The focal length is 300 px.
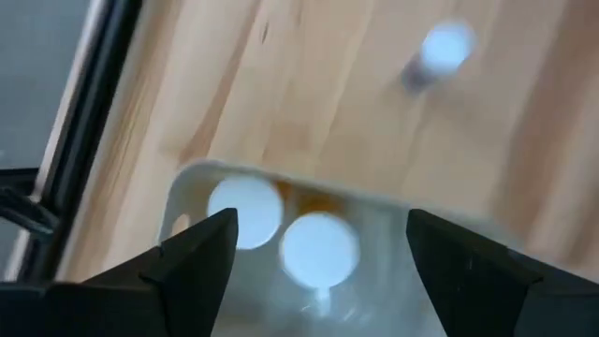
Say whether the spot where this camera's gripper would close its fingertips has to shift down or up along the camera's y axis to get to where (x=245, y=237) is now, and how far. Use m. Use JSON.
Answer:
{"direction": "down", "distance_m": 0.022}

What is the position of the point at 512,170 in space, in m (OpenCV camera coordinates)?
(0.169, 0.000, 0.241)

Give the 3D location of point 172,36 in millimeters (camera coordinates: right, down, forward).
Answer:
(-112, -117, 263)

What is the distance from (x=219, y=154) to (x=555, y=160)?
273 millimetres

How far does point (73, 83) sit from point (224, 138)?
13.7 cm

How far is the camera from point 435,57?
0.18m

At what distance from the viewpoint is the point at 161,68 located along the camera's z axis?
10.39 inches

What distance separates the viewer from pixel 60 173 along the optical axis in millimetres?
251

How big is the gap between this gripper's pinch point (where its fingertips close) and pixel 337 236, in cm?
8.2

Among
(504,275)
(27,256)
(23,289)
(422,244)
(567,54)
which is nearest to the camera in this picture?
(23,289)

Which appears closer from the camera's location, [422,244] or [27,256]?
[422,244]

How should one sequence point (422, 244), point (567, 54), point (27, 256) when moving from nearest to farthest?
point (422, 244) < point (567, 54) < point (27, 256)

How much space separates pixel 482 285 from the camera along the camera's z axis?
69mm

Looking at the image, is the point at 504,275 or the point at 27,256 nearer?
the point at 504,275

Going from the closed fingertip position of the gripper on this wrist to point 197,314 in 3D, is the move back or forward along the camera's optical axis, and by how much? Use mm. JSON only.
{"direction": "back", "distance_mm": 35}

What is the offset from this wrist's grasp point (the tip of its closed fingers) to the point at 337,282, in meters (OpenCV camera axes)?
(0.012, 0.050, 0.077)

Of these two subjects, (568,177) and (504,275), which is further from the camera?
(568,177)

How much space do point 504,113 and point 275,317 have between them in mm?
252

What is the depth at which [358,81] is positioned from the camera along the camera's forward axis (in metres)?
0.25

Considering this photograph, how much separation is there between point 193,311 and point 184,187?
8.17 inches

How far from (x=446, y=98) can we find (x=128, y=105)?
269mm

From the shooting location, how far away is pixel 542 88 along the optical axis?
0.24 meters

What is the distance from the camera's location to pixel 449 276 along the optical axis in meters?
0.08

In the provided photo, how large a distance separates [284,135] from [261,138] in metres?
0.02

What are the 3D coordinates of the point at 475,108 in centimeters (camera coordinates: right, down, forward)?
(14.0, -5.1, 24.2)

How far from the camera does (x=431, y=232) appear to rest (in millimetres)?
90

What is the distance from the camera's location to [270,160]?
25.7cm
